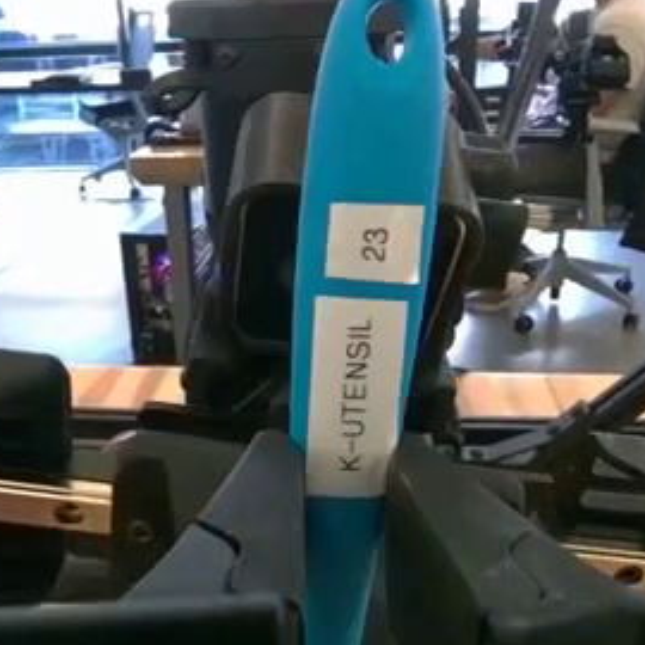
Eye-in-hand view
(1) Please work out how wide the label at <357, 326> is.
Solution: 11 mm
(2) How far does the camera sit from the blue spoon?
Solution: 89 mm
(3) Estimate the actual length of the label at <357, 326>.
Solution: 26 mm
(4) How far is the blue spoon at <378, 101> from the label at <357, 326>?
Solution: 26 mm
